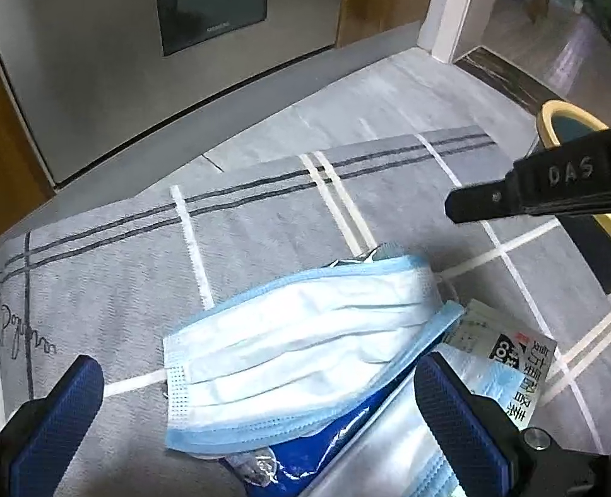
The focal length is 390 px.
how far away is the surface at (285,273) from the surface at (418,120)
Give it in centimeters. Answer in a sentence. Measured point to point, the surface at (418,120) and the surface at (285,273) are 64.3 centimeters apart.
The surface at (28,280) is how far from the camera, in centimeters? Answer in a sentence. From the viewpoint of this photo, the surface at (28,280) is 23.6 centimeters away.
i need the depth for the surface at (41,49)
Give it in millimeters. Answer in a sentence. The surface at (41,49) has a depth from the camera of 303 millimeters.
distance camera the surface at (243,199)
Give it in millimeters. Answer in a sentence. The z-distance from the camera to the surface at (243,199) is 305 millimeters.
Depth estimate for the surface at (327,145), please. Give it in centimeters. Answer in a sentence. From the viewpoint of this photo, the surface at (327,145) is 69.9 centimeters away.
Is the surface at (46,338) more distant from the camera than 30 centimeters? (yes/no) No
